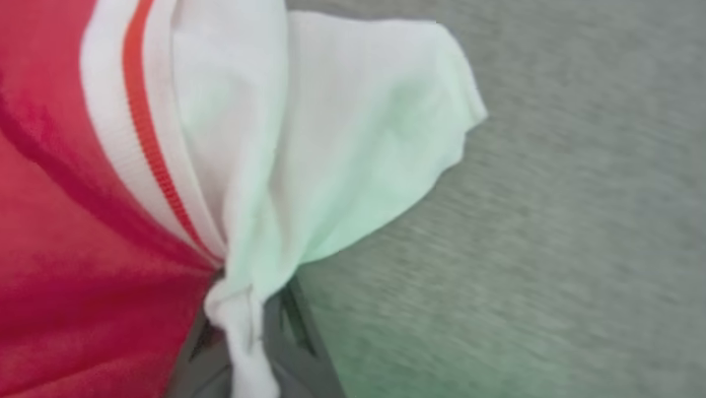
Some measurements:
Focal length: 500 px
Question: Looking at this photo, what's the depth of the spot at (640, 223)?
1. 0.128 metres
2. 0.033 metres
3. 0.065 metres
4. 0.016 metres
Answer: 1

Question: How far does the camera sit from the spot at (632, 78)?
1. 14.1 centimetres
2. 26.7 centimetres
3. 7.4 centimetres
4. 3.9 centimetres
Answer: 1

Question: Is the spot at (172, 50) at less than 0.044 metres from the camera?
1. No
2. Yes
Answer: 1

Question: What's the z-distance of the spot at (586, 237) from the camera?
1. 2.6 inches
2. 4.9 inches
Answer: 2

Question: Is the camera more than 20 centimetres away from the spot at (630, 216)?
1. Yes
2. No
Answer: 2

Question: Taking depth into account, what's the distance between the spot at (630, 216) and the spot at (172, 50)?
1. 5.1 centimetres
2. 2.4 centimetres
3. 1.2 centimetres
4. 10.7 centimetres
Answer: 4

